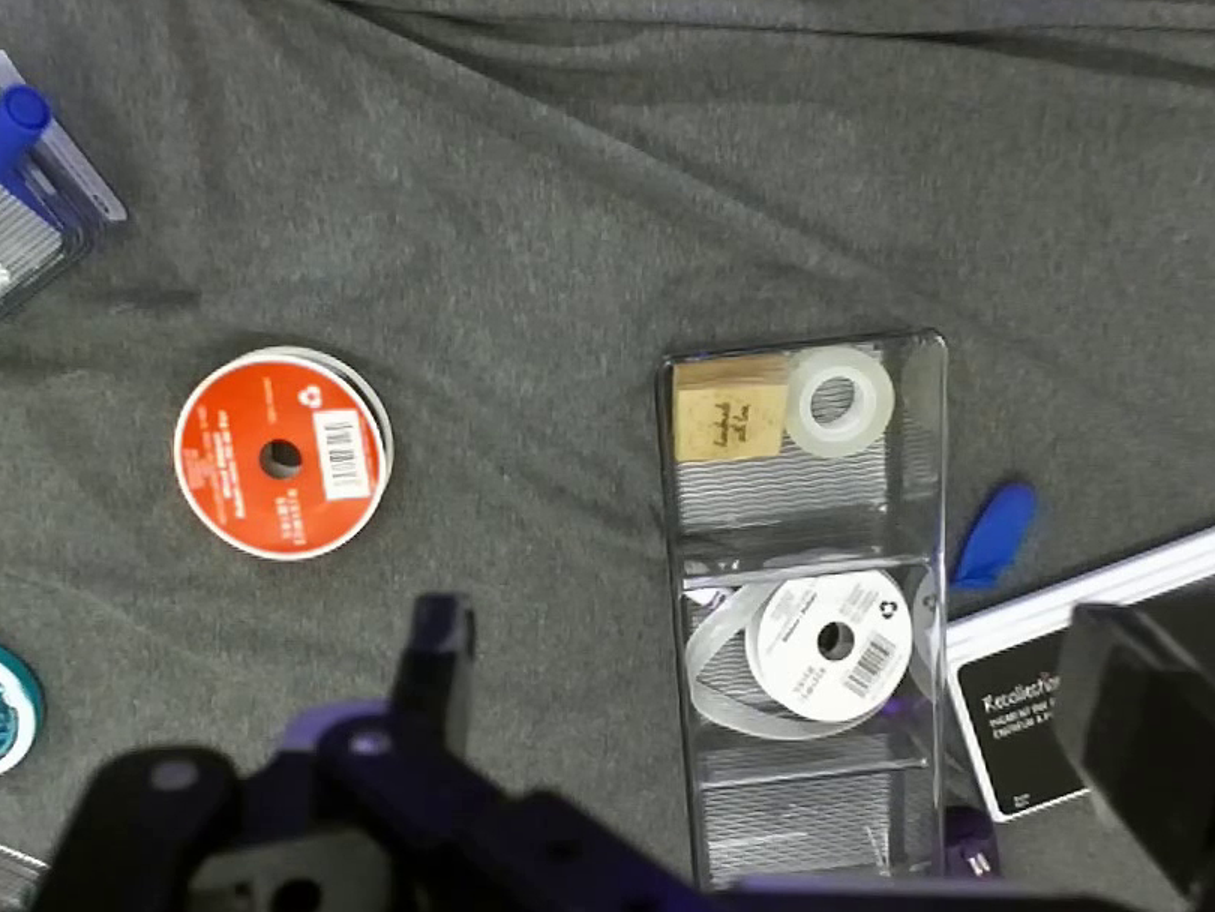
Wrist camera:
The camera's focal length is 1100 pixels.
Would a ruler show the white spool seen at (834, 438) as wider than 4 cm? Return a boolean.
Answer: True
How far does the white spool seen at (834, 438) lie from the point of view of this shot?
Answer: 53.7 cm.
